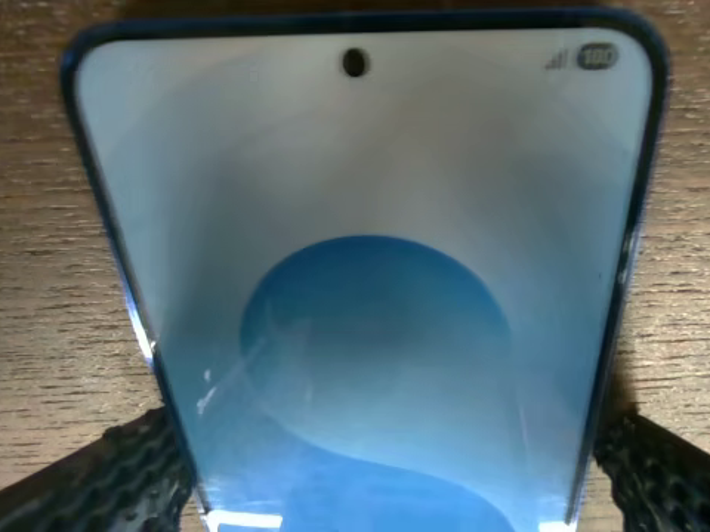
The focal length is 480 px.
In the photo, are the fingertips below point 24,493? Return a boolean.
False
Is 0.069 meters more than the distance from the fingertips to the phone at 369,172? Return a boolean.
True
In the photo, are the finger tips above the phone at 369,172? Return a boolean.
False
